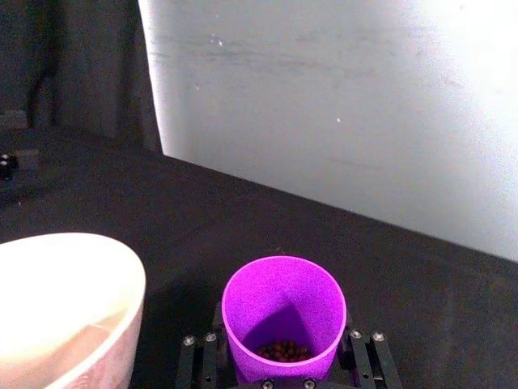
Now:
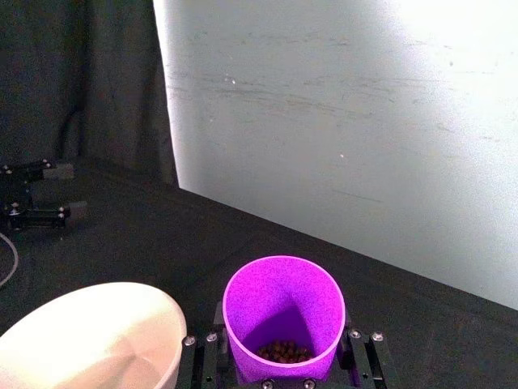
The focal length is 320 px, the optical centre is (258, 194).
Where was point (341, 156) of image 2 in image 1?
[338, 120]
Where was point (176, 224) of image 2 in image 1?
[154, 187]
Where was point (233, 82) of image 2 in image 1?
[220, 43]
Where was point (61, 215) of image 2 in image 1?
[4, 162]
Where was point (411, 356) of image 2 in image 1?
[427, 320]
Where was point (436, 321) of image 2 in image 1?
[454, 282]
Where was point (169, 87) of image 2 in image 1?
[151, 53]
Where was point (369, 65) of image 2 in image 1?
[368, 14]
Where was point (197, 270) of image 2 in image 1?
[174, 233]
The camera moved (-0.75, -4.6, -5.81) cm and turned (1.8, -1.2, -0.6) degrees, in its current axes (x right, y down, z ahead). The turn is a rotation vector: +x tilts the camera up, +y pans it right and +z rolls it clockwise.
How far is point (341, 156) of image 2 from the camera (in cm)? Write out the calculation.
In image 1: (338, 120)
Lens distortion: small
Without the rotation = (338, 120) rotated by (-1.8, 1.2, 0.6) degrees = (345, 131)
Shift in y = 131 − 156 = -25 px
Pixels from centre = 131 − 194 = -63 px
Depth = (focal length × move down − pixels from centre × move ahead) ÷ shift = (320 × (-4.6) − (-63) × (-5.81)) ÷ (-25) = (-1472 − 366.03) ÷ (-25) = -1838.03 ÷ (-25) = 73.5 cm
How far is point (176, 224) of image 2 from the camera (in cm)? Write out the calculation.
In image 1: (154, 187)
Lens distortion: small
Without the rotation = (154, 187) rotated by (-1.8, 1.2, 0.6) degrees = (161, 196)
Shift in y = 196 − 224 = -28 px
Pixels from centre = 196 − 194 = 2 px
Depth = (focal length × move down − pixels from centre × move ahead) ÷ shift = (320 × (-4.6) − 2 × (-5.81)) ÷ (-28) = (-1472 − (-11.62)) ÷ (-28) = -1460.38 ÷ (-28) = 52.2 cm
